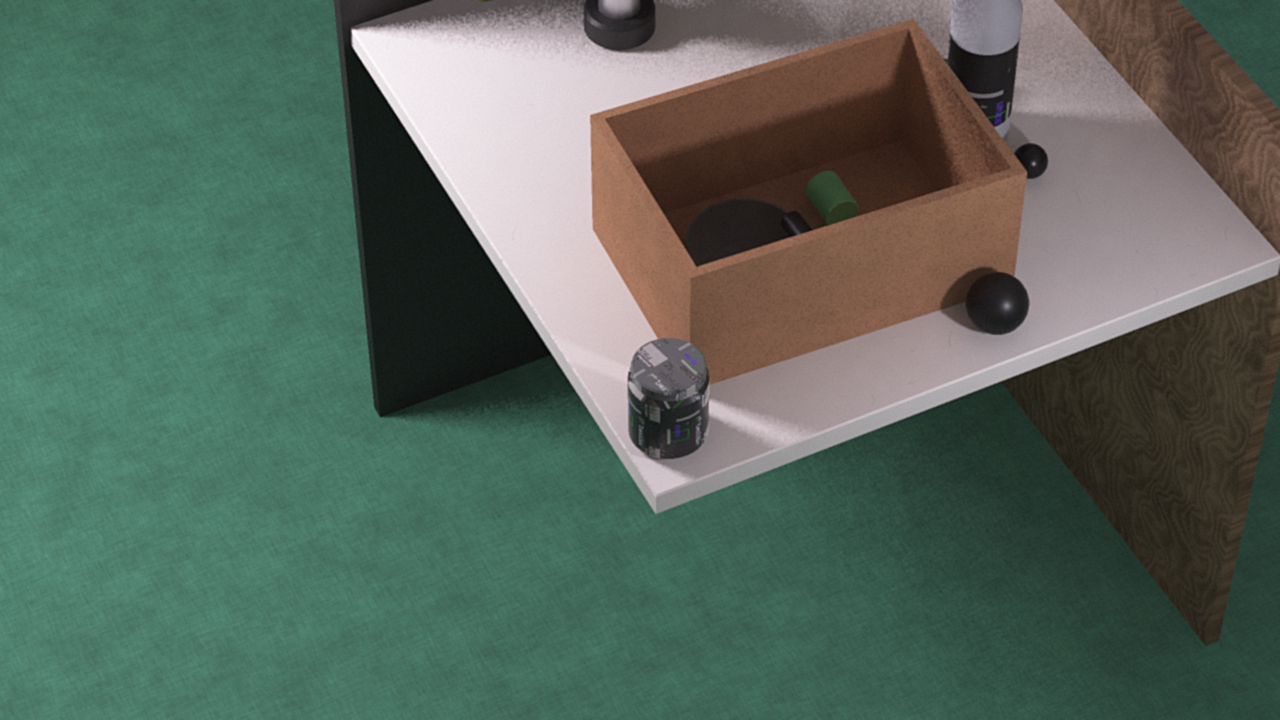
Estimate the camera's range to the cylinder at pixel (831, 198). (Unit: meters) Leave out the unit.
3.41
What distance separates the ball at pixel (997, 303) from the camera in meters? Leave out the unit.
3.28
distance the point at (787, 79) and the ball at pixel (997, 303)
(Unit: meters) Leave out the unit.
0.34
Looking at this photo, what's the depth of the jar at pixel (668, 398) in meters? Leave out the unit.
3.14
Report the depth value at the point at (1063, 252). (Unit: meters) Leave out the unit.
3.41
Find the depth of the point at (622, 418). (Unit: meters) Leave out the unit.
3.25
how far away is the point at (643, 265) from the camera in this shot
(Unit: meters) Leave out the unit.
3.29
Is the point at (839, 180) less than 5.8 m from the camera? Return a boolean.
True
